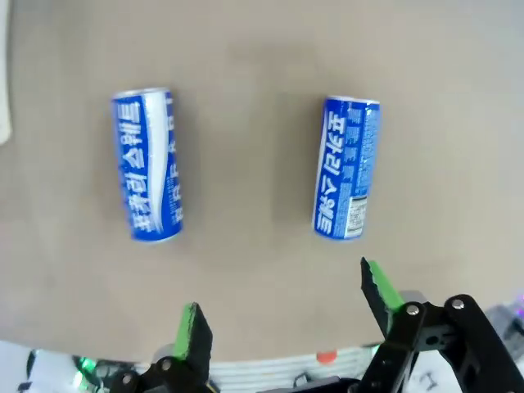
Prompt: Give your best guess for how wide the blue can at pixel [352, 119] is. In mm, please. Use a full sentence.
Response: A gripper closing on the blue can at pixel [352, 119] needs an opening of about 48 mm.

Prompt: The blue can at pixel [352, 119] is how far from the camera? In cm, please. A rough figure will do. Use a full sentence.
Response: The z-distance from the camera to the blue can at pixel [352, 119] is 23 cm.

